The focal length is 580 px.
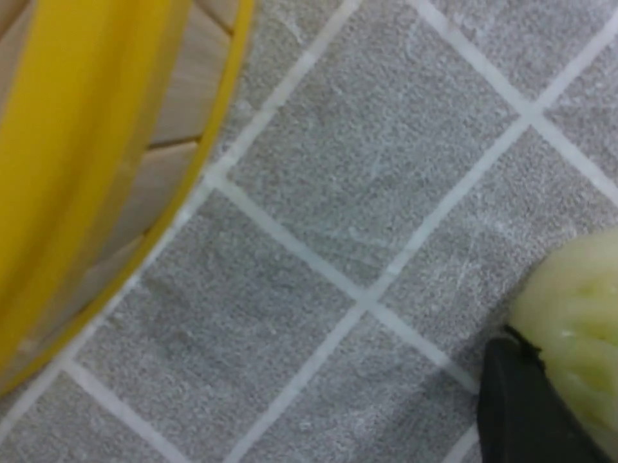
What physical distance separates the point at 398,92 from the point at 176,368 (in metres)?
0.07

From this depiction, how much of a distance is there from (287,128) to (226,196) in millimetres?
19

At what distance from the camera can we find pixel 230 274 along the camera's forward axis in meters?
0.12

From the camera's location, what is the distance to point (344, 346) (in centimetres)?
12.3

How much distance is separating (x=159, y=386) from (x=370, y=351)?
45 millimetres

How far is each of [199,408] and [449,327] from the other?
56 mm

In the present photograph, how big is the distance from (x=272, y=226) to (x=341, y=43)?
3.9 cm

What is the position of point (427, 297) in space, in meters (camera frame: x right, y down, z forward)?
(0.025, 0.014, 0.122)

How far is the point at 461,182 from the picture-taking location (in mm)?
119

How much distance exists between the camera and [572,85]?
0.383 feet

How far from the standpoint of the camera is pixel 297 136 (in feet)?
0.39

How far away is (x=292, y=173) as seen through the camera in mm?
118

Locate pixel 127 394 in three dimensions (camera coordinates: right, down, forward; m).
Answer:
(-0.038, 0.034, 0.124)

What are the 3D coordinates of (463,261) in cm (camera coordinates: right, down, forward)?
(3.3, 0.6, 12.1)

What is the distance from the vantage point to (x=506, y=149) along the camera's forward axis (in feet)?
0.39

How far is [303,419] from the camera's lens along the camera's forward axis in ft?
0.41

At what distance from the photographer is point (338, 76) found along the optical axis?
0.12m
